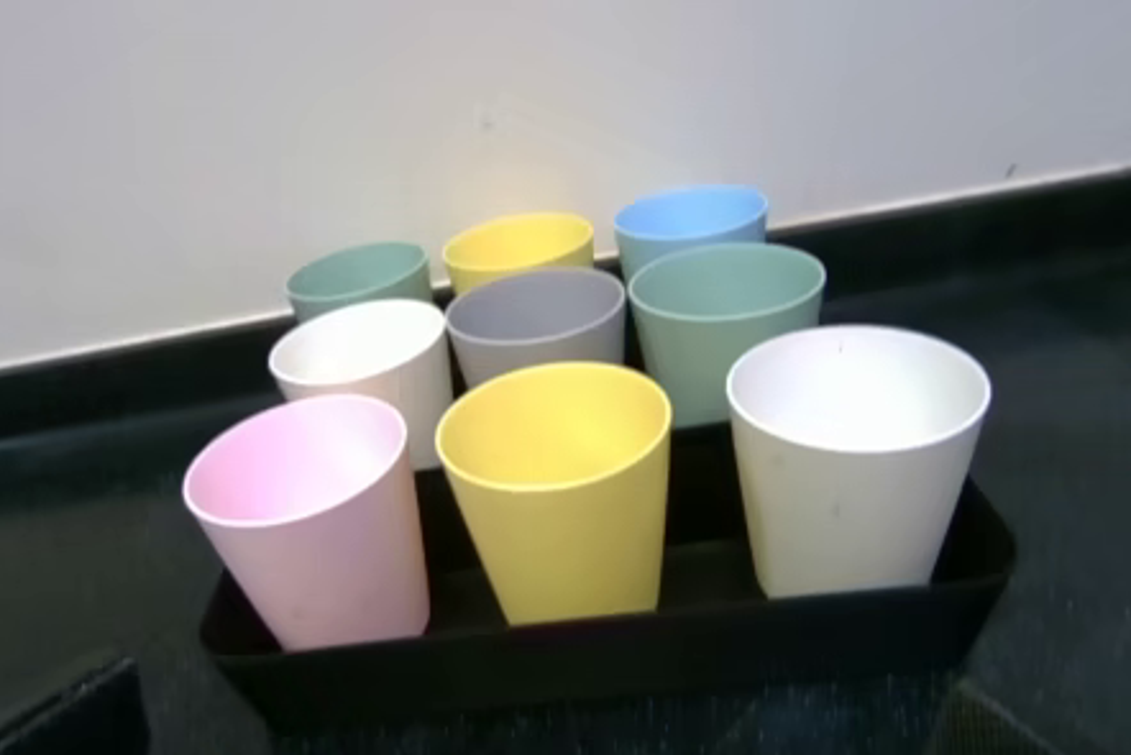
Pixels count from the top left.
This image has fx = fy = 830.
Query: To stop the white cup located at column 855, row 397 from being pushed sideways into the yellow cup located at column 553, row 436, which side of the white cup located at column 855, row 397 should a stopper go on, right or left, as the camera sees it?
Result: Left
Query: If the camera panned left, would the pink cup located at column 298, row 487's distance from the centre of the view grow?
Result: No
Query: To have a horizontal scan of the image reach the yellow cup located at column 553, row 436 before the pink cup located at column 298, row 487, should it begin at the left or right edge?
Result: Right
